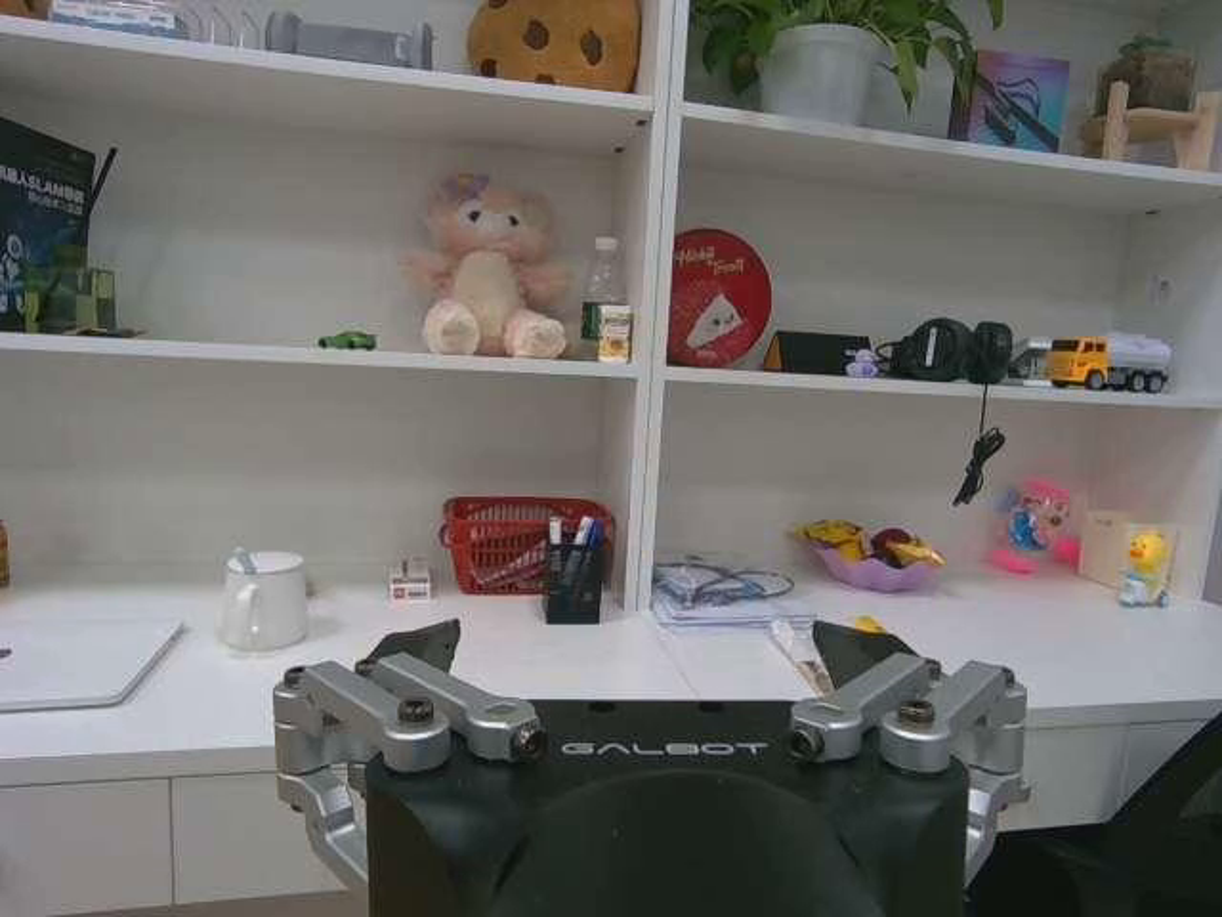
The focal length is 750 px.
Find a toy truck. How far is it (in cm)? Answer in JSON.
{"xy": [1117, 362], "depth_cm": 123.8}
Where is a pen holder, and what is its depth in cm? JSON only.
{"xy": [575, 568], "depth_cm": 98.1}
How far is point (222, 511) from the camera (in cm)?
115.6
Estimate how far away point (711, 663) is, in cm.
88.8
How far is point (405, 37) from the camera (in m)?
0.923
